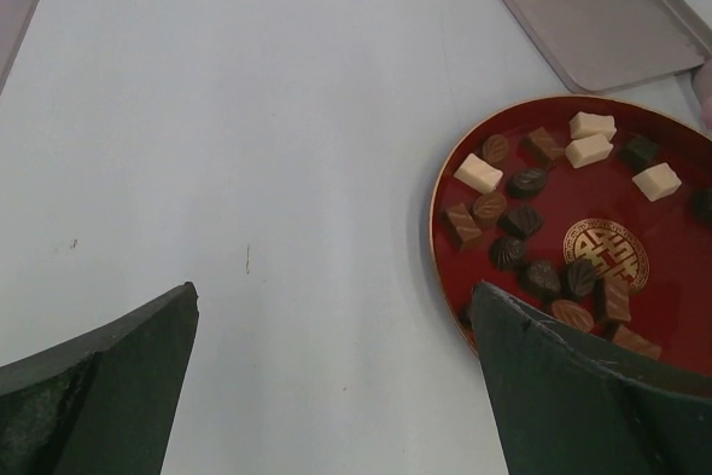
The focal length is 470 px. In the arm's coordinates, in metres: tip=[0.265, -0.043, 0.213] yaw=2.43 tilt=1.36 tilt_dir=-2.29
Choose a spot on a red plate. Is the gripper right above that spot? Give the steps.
Red plate: at (676, 265)
Going straight down, the gripper lands at: (327, 400)
Error right in the picture ≈ 0.284 m
Error up in the picture ≈ 0.105 m
Picture right, in the arm's axes = (cos(yaw), sin(yaw)) = (cos(2.43), sin(2.43)) = (-0.757, 0.653)
Picture up, in the arm's axes = (-sin(yaw), cos(yaw)) = (-0.653, -0.757)
Move = error right * picture right + error up * picture up = 0.284 * (-0.757, 0.653) + 0.105 * (-0.653, -0.757) = (-0.284, 0.106) m
Goal = tip + move = (0.265, -0.043) + (-0.284, 0.106) = (-0.019, 0.063) m
Distance to move = sqrt((-0.284)^2 + 0.106^2) = 0.303 m
Lined up (within 0.02 m)? 0.303 >= 0.02, so no
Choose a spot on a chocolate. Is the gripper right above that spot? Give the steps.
Chocolate: at (520, 222)
Going straight down, the gripper lands at: (327, 400)
Error right in the picture ≈ 0.154 m
Error up in the picture ≈ 0.133 m
Picture right, in the arm's axes = (cos(yaw), sin(yaw)) = (cos(2.43), sin(2.43)) = (-0.757, 0.653)
Picture up, in the arm's axes = (-sin(yaw), cos(yaw)) = (-0.653, -0.757)
Move = error right * picture right + error up * picture up = 0.154 * (-0.757, 0.653) + 0.133 * (-0.653, -0.757) = (-0.203, 0.000) m
Goal = tip + move = (0.265, -0.043) + (-0.203, 0.000) = (0.062, -0.043) m
Distance to move = sqrt((-0.203)^2 + 0.000^2) = 0.203 m
Lined up (within 0.02 m)? 0.203 >= 0.02, so no
